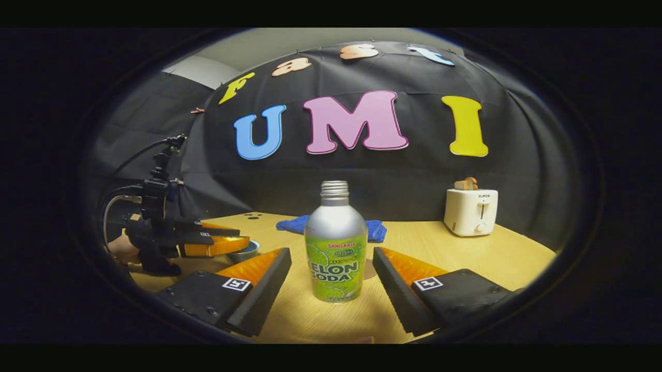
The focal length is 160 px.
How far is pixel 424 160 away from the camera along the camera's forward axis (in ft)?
1.62

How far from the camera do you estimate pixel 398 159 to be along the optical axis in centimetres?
52.7

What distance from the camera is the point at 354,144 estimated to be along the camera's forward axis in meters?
0.56

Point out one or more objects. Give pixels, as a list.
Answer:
- water bottle (335, 243)

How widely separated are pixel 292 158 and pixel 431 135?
0.59 metres

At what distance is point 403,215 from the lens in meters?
0.58

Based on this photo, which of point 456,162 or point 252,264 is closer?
point 252,264

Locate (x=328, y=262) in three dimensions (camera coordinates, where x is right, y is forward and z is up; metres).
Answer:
(-0.003, 0.155, -0.078)

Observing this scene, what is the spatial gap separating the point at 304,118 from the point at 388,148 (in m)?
0.39

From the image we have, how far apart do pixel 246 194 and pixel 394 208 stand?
748mm

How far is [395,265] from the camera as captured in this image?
106mm

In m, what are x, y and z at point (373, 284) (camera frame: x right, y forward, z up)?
(0.067, 0.204, -0.156)

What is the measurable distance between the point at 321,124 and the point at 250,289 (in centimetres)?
64.9

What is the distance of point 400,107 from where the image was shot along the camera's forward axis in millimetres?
458

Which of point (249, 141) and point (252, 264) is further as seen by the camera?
point (249, 141)

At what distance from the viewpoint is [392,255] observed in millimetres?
125

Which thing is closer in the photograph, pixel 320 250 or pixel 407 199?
pixel 320 250

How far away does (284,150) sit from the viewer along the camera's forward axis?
658mm
